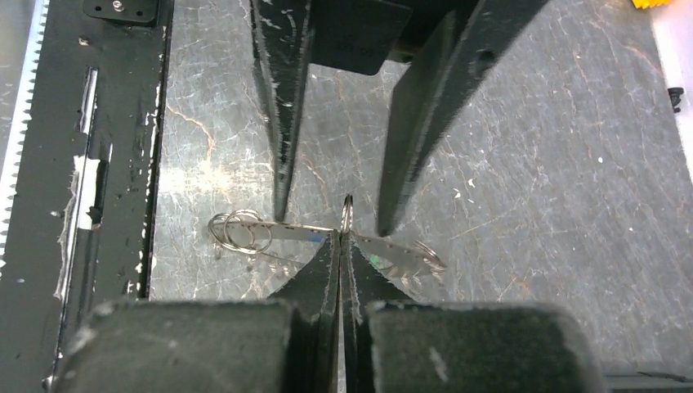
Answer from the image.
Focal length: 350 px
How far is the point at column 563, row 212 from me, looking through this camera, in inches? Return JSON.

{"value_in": 17.5}

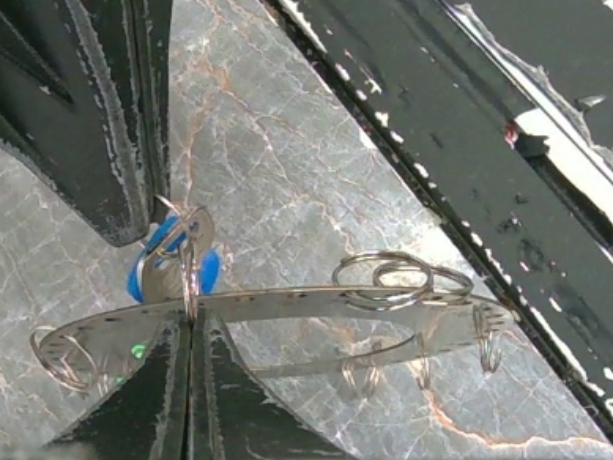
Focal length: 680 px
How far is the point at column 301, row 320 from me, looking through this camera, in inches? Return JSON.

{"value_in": 12.6}

